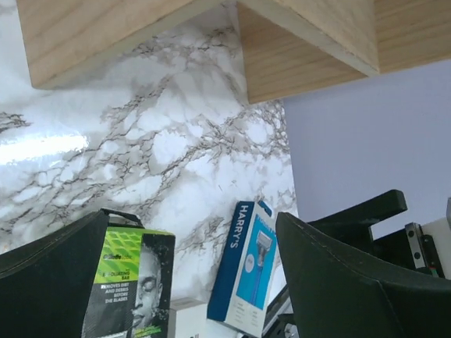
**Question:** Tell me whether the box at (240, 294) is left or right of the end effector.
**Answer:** I'm going with right.

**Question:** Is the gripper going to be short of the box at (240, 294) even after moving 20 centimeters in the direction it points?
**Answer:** no

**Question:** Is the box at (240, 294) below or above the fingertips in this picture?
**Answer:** The box at (240, 294) appears below the fingertips in the picture.

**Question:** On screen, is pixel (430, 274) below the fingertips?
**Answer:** Yes.

